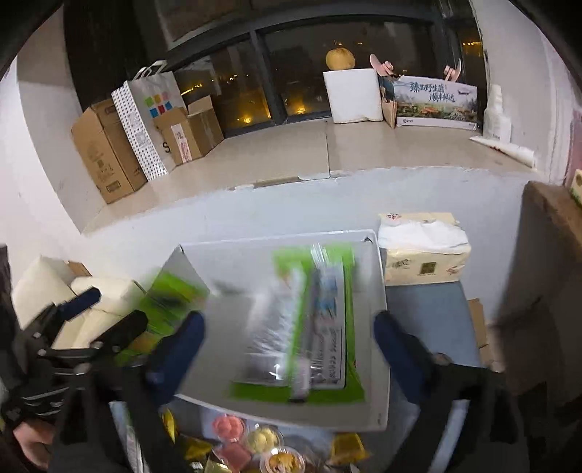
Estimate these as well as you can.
[request] What distance separates the tissue pack at (422, 251) from the camera in m?
[reply] 0.254 metres.
[request] What distance separates point (321, 217) from the camera in m?
[reply] 0.418 metres.
[request] What distance separates point (408, 81) from the camera in m?
[reply] 0.408 metres.
[request] What distance separates point (397, 360) from the camera in m?
[reply] 0.081 metres.
[request] What distance separates point (201, 278) from the camera in m?
[reply] 0.373 metres.
